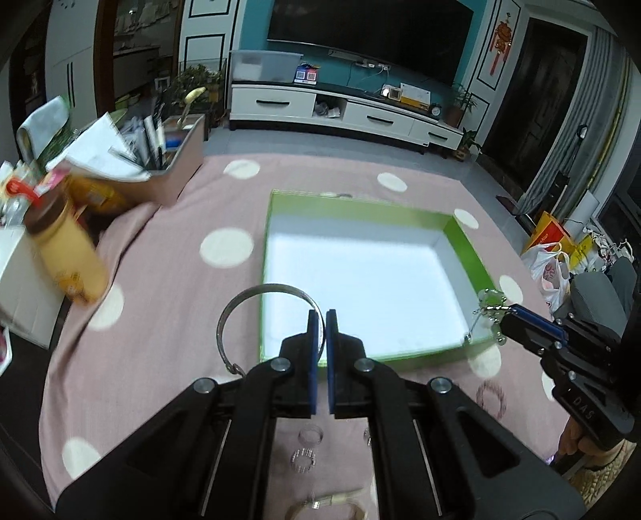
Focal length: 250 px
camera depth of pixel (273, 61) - 126 centimetres
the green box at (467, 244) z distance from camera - 31 centimetres
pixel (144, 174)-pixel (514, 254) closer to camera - pixel (144, 174)
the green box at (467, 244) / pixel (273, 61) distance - 168 centimetres
